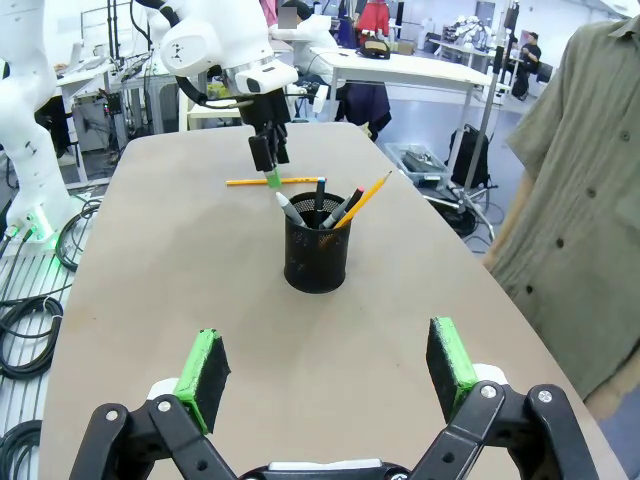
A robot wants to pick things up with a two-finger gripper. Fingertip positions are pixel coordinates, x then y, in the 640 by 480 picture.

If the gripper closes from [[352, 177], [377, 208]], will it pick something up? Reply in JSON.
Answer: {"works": false, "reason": "off_balance"}

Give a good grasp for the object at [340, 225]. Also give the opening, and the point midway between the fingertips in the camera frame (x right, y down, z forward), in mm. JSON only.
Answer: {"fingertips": [[322, 208], [376, 199]], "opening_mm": 68, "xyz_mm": [33, -50, 402]}

